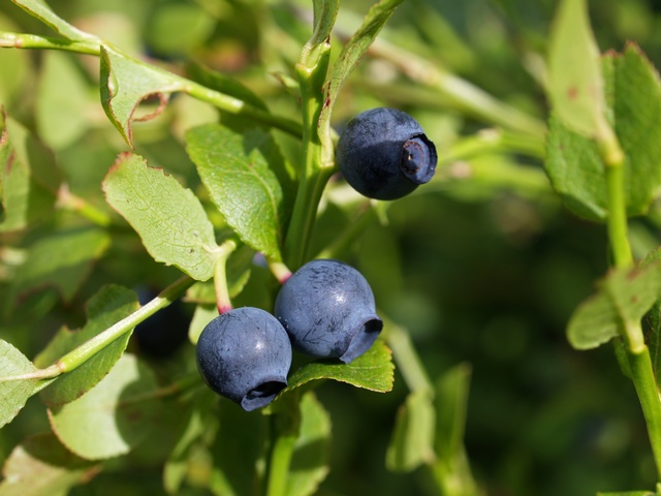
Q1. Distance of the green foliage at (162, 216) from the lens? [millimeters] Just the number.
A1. 91

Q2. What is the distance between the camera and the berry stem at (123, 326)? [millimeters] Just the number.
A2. 89

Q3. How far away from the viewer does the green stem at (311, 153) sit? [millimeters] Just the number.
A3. 91

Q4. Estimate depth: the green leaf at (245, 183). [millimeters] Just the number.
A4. 96

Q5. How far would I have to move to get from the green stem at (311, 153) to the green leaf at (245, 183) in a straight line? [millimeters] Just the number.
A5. 8

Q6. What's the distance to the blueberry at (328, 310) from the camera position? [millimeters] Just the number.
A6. 88

